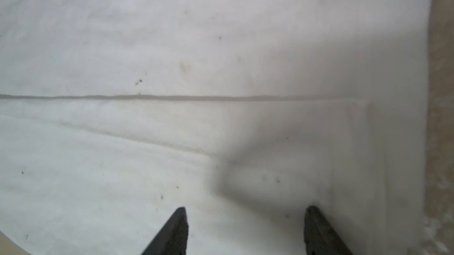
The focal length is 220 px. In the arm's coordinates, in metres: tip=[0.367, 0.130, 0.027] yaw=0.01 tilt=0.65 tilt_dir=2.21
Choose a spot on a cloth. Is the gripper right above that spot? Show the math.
Cloth: at (209, 58)
Spot straight below the gripper: (257, 211)
Error right in the picture ≈ -0.024 m
Error up in the picture ≈ 0.072 m
Picture right, in the arm's axes = (cos(yaw), sin(yaw)) = (cos(0.01), sin(0.01)) = (1.000, 0.010)
Picture up, in the arm's axes = (-sin(yaw), cos(yaw)) = (-0.010, 1.000)
Move = error right × picture right + error up × picture up = -0.024 × (1.000, 0.010) + 0.072 × (-0.010, 1.000) = (-0.025, 0.072) m
New position = tip + move = (0.367, 0.130) + (-0.025, 0.072) = (0.342, 0.202) m
Distance to move = √((-0.025)² + 0.072²) = 0.076 m
Lined up (within 0.02 m)? 0.076 ≥ 0.02, so no
